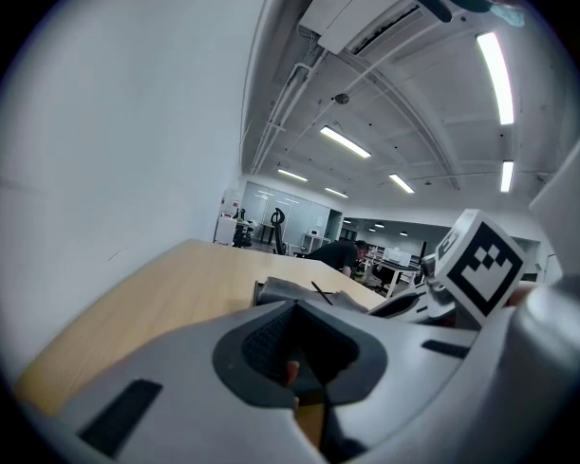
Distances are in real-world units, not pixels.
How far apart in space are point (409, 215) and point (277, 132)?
4964 millimetres

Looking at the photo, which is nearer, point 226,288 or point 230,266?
point 226,288

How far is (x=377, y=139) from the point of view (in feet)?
9.244

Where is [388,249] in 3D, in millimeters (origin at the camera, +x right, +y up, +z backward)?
(1878, -326, -2391)

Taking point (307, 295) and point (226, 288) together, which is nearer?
point (307, 295)

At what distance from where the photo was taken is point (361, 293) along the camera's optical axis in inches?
24.41

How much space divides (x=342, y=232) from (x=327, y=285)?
4768 mm

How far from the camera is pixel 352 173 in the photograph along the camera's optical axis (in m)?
4.851

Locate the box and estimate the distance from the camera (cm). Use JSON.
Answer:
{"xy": [259, 294], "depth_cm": 27.9}

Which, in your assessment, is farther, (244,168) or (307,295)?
(244,168)

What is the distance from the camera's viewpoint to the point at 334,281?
0.731 metres

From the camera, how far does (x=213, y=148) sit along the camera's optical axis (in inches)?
36.45

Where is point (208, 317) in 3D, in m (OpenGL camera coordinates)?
(-0.187, -0.195, -0.274)

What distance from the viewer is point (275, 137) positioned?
2.563 metres

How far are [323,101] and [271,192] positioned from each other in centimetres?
333.0

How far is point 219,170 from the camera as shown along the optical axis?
4.523 ft

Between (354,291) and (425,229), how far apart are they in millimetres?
5990

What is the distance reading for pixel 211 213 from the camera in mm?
1568
